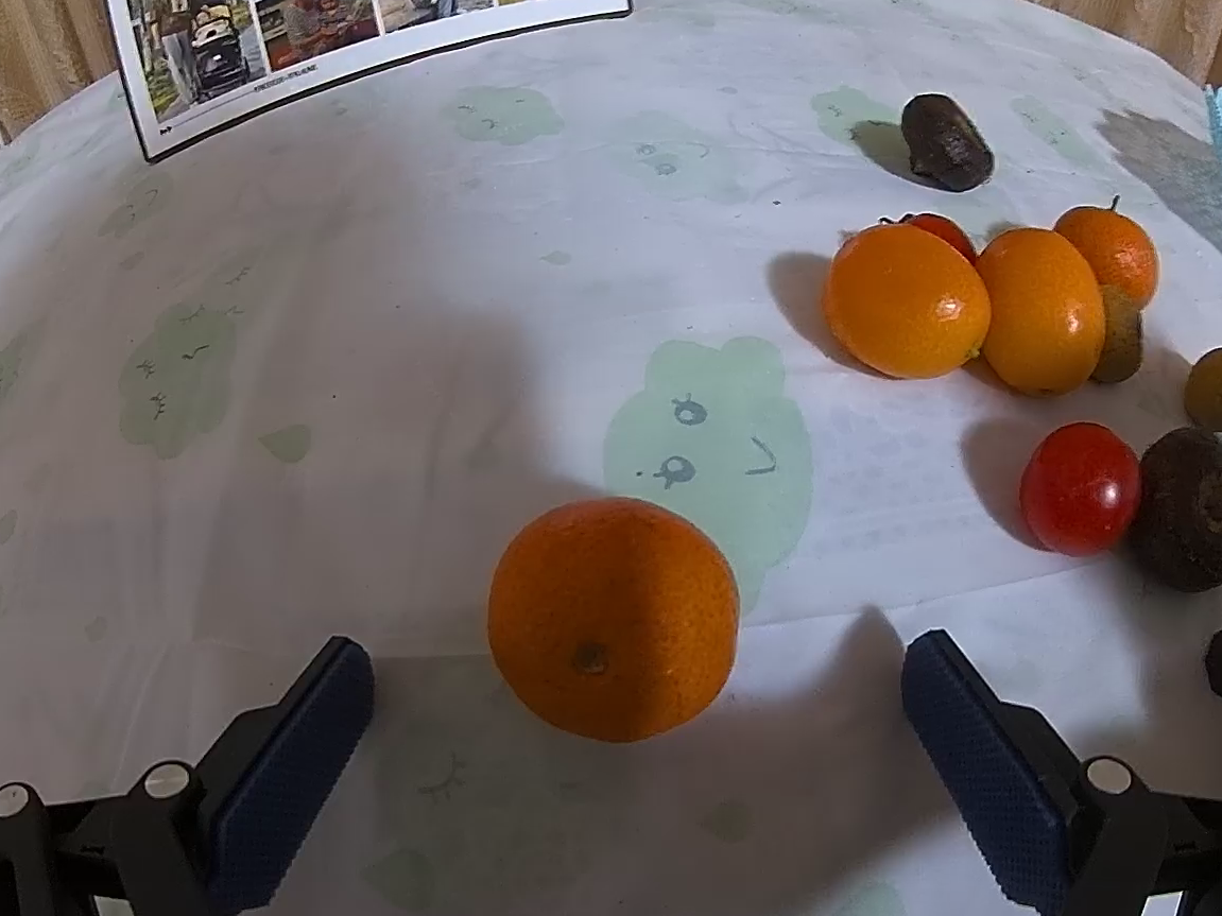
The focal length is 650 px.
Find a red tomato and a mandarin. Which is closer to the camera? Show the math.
Red tomato: at (1083, 473), depth ≈ 11.4 cm
Mandarin: at (612, 612), depth ≈ 8.7 cm
Comparison: 8.7 < 11.4
Answer: mandarin
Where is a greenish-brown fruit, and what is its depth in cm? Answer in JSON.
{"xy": [1195, 525], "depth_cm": 10.7}
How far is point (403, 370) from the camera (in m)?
0.157
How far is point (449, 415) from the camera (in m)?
0.148
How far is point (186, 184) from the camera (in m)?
0.233
